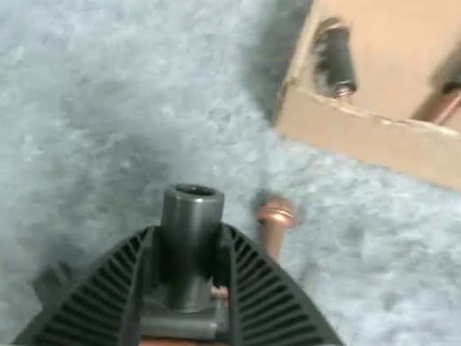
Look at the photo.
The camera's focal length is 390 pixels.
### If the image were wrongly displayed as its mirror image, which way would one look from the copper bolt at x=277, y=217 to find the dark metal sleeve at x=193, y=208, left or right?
right

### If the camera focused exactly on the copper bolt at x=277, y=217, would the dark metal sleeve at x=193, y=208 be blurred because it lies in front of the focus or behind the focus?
in front of the focus

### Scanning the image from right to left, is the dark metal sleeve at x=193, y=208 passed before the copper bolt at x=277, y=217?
no

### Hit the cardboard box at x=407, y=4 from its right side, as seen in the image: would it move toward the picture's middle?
yes

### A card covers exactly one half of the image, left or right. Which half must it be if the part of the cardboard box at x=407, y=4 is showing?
left

